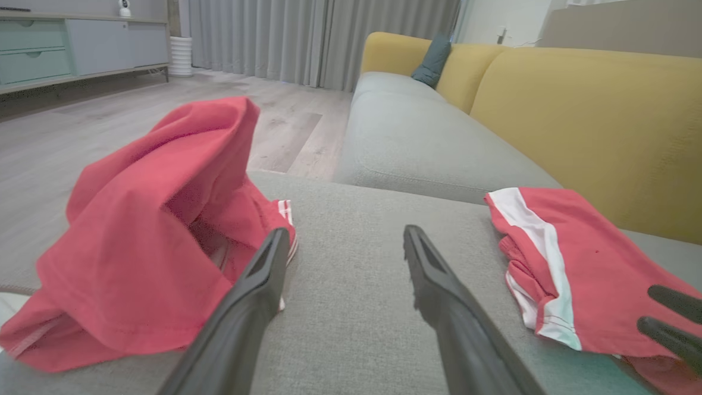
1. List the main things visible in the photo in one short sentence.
Two pieces of red fabric with white trim, a grey and yellow sofa, a cushion, a cabinet, curtains and dark gripper fingers are visible.
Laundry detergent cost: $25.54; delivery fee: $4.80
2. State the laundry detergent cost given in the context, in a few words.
$25.54
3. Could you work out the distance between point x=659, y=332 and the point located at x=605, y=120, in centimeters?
70.8 cm
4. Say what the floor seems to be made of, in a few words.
Wood or wood-look planks
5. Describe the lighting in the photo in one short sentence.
The room is brightly and evenly lit, with soft shadows.
